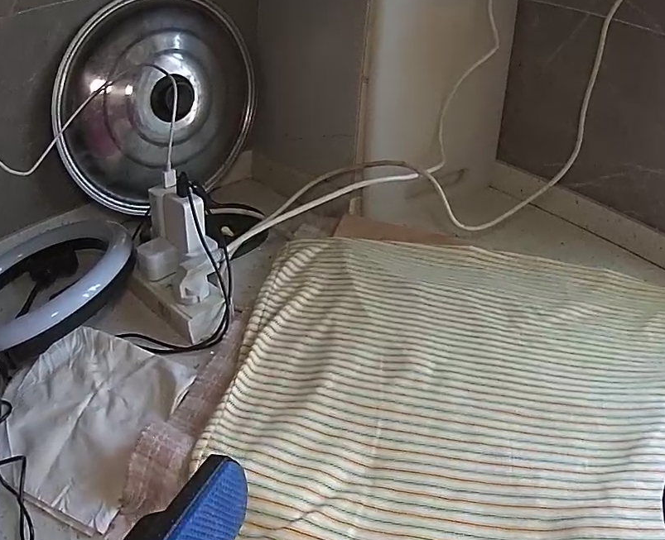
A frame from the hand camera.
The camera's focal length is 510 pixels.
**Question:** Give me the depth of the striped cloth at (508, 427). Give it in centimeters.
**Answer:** 38

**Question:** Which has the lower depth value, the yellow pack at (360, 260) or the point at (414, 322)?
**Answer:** not in the image

